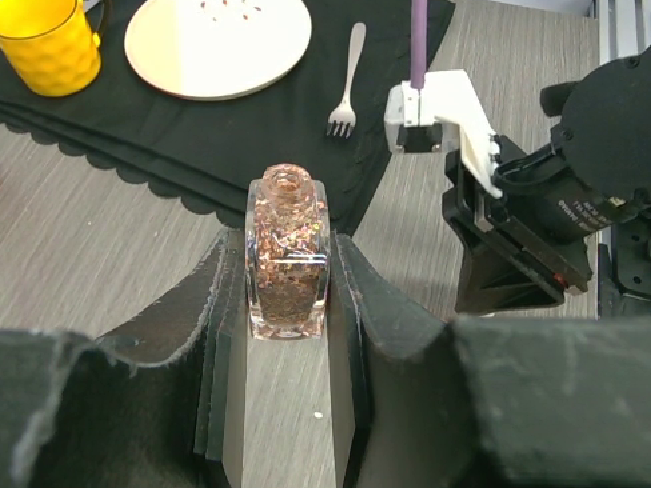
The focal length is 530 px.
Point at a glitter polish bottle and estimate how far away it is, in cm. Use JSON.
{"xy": [288, 250], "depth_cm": 11.3}
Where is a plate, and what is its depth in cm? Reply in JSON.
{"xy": [220, 36], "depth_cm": 59.3}
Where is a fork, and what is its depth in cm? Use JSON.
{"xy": [342, 120], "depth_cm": 51.9}
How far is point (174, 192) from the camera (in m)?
0.485
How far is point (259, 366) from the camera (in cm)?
39.5
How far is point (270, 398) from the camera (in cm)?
38.2
